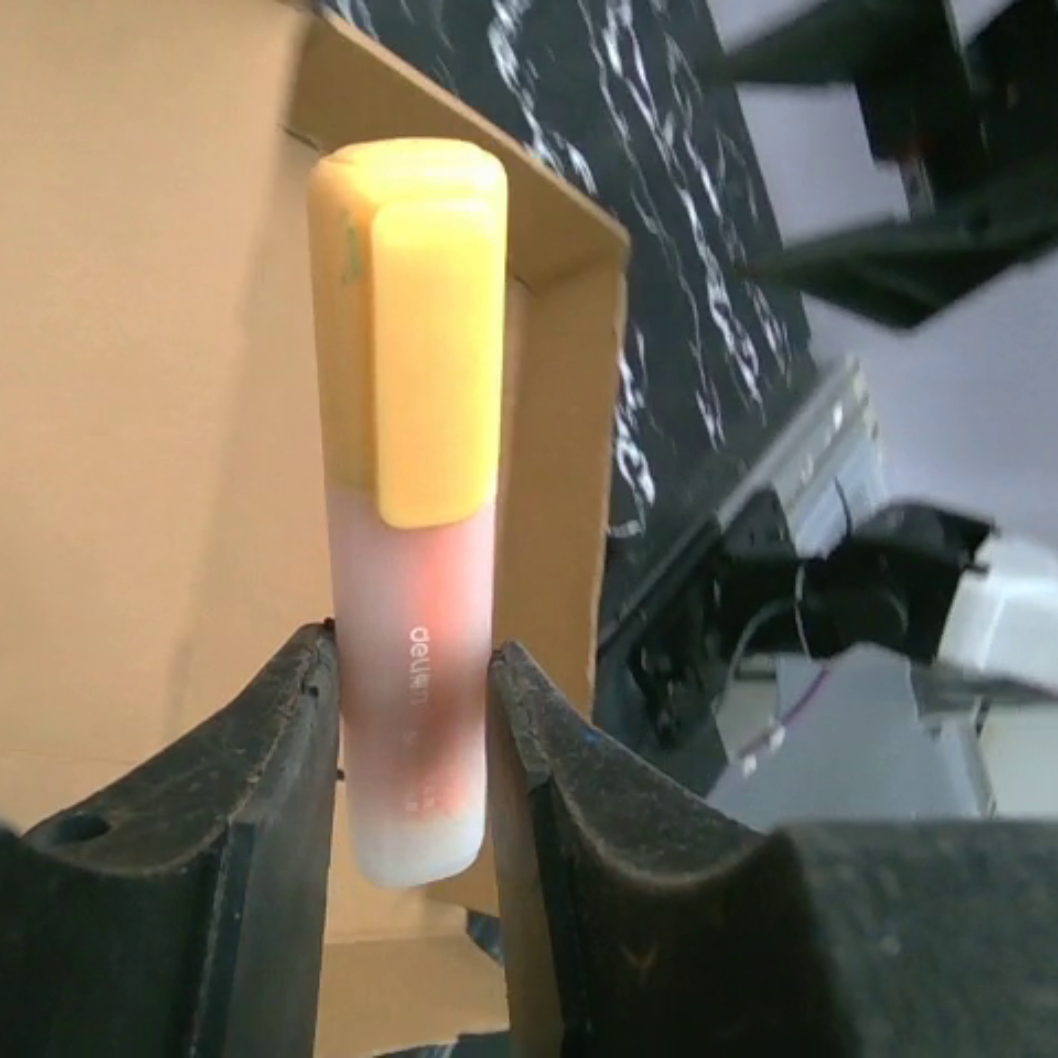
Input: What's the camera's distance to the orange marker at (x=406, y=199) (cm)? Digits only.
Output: 10.4
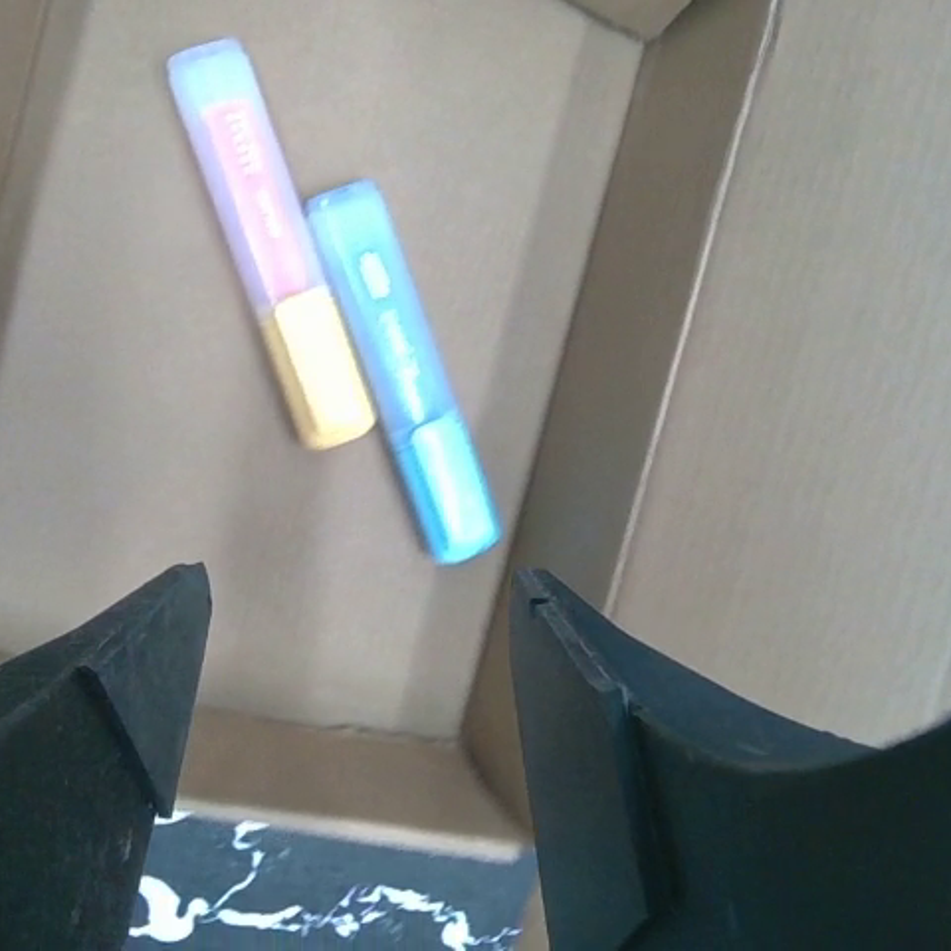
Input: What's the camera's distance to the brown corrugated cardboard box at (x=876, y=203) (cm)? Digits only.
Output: 27.5
